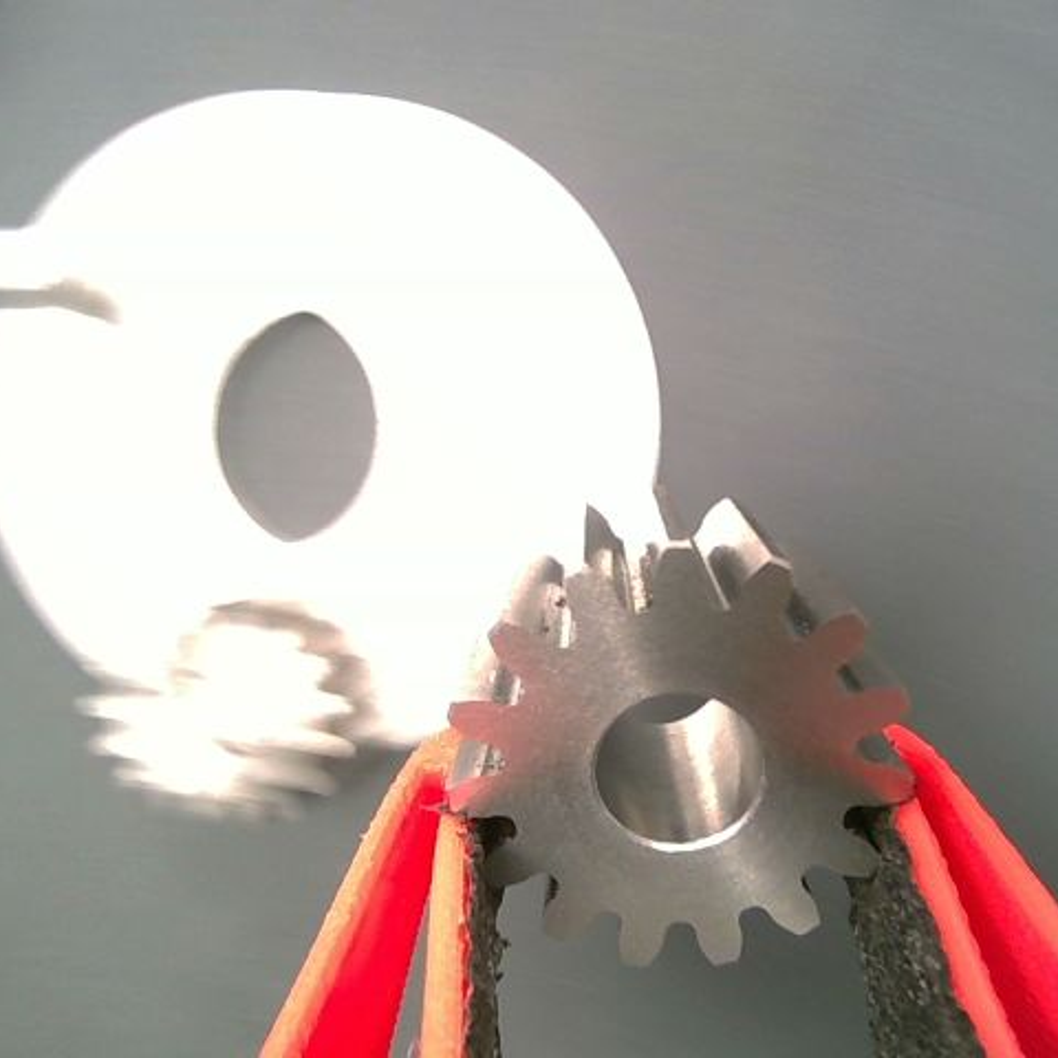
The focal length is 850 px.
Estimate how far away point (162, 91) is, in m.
0.185
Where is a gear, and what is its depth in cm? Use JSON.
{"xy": [686, 739], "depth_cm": 8.7}
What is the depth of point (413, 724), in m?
0.178
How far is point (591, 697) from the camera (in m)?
0.073
